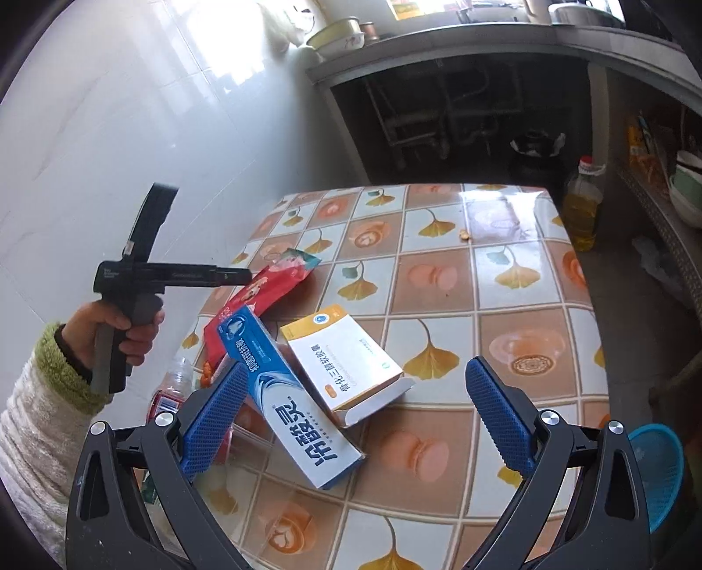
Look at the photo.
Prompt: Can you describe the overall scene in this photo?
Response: A table with a checked pattern of yellow leaves and brown squares stands against a pale wall, with several packages near its left side. A hand in a fluffy sleeve holds a dark handheld device at the left, and two black gripper jaws with blue pads reach in from the bottom. Behind the table is a counter with a dark open space beneath it.

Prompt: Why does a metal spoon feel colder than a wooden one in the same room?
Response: Metal conducts heat away from your hand faster than wood does.

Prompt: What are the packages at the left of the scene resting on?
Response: The patterned table

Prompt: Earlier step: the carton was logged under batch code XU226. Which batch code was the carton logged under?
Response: XU226

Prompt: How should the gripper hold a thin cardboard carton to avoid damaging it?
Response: Gently, by its opposite sides

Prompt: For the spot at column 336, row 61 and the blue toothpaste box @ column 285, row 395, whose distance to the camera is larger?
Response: The spot at column 336, row 61 is further away.

